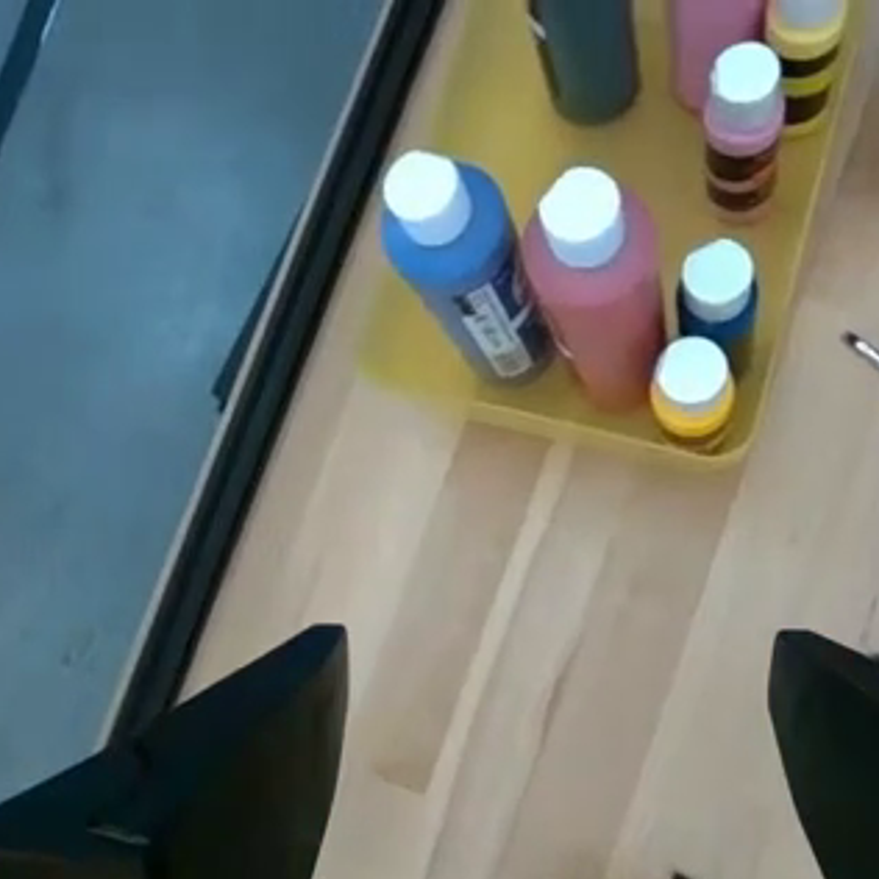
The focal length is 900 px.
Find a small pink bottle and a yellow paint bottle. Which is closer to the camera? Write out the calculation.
Small pink bottle: pixel (591, 254), depth ≈ 30.8 cm
Yellow paint bottle: pixel (813, 51), depth ≈ 39.0 cm
Compare the depths: 30.8 < 39.0
Closer: small pink bottle
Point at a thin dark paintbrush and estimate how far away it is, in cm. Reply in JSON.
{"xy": [869, 351], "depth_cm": 42.6}
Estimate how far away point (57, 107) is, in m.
1.678
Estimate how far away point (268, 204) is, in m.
1.533
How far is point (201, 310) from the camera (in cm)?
152.6
